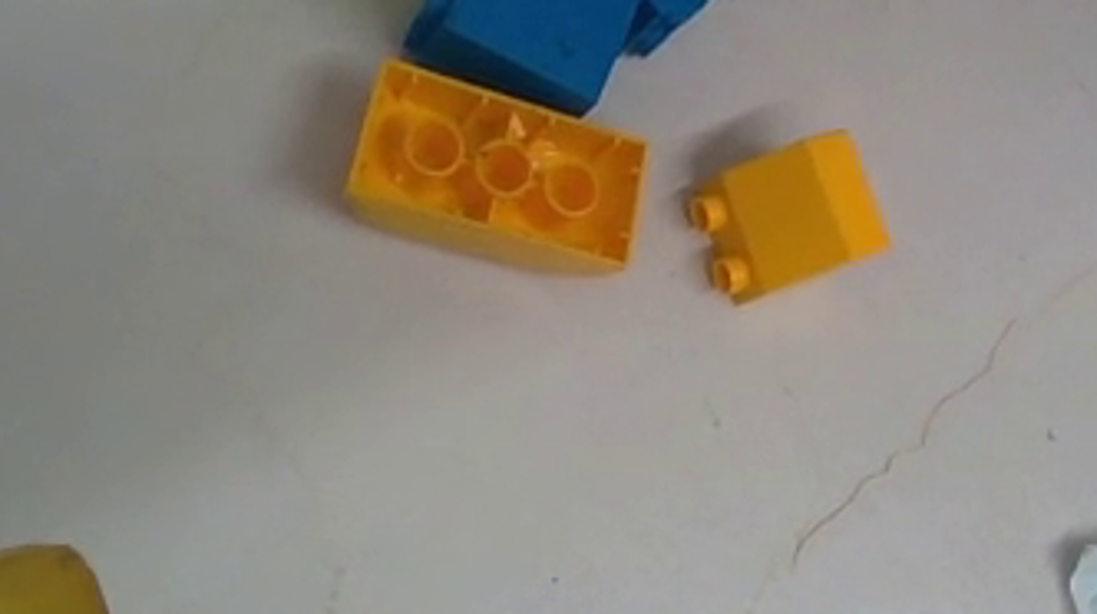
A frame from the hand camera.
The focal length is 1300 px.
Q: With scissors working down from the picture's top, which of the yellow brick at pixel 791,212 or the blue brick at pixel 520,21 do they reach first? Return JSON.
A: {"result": "the blue brick"}
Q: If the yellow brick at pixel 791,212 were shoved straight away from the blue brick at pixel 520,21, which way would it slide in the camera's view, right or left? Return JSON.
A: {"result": "right"}
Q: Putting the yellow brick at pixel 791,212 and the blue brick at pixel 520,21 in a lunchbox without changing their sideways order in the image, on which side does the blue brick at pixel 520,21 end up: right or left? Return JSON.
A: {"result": "left"}
